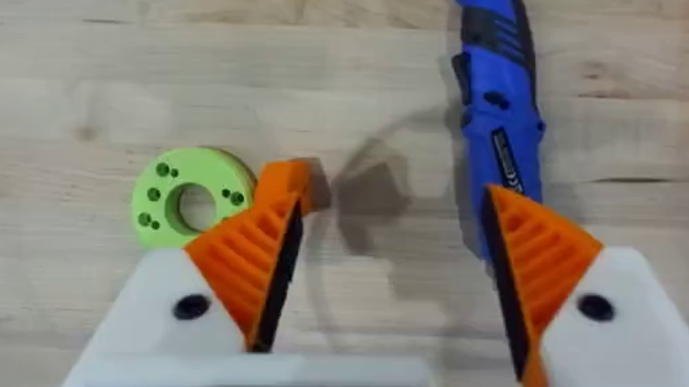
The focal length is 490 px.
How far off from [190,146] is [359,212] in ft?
0.45

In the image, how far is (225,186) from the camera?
356 mm

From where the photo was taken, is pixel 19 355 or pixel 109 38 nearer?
pixel 109 38

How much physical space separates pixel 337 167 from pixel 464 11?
141 millimetres

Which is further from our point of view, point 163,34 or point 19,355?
point 19,355

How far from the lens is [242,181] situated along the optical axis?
1.166 feet

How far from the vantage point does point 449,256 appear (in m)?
0.36

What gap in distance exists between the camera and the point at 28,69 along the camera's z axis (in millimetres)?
388

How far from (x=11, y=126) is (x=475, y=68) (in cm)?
34.9

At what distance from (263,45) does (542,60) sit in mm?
204

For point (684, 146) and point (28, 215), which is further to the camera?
point (28, 215)

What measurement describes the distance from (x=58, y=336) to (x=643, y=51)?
0.49m

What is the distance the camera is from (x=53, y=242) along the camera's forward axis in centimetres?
39.6

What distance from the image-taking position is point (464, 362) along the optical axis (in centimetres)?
36.5

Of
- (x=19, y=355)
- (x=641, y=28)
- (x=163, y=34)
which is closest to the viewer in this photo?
(x=641, y=28)

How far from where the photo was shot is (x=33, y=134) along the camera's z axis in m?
0.39

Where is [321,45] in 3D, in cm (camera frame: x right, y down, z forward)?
(-1.7, -10.9, 36.1)

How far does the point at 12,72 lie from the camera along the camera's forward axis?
1.280ft

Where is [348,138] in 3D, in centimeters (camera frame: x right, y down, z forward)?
(0.3, -4.1, 36.3)

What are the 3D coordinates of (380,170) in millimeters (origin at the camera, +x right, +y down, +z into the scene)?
(27, -17, 362)

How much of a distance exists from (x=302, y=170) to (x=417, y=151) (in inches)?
3.72

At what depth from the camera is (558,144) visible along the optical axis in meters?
0.35

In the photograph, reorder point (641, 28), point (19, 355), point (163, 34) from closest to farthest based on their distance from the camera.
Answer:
point (641, 28) → point (163, 34) → point (19, 355)
